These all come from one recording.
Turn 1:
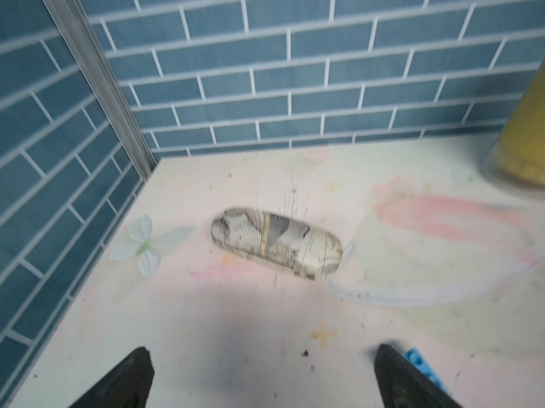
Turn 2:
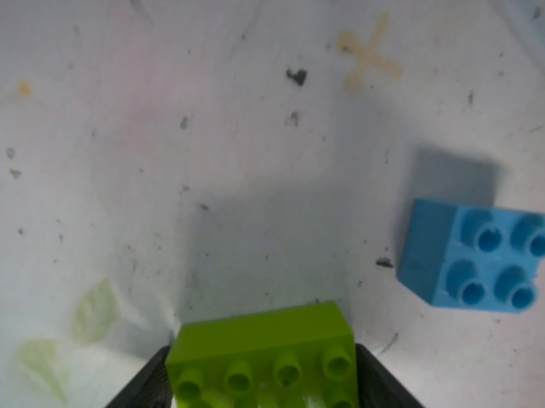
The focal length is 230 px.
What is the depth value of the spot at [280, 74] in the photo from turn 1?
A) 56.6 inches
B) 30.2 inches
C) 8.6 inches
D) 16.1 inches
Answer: D)
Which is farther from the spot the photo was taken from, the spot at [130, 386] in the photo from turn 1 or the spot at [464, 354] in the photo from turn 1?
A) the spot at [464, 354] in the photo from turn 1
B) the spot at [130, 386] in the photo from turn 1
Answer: A)
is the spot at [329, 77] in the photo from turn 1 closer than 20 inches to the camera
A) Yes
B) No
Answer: A)
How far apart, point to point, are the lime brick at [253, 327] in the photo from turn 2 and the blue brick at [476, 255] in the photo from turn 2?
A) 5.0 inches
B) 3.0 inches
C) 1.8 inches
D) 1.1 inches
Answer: B)
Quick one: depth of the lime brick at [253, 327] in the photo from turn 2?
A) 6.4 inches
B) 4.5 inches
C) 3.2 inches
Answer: C)
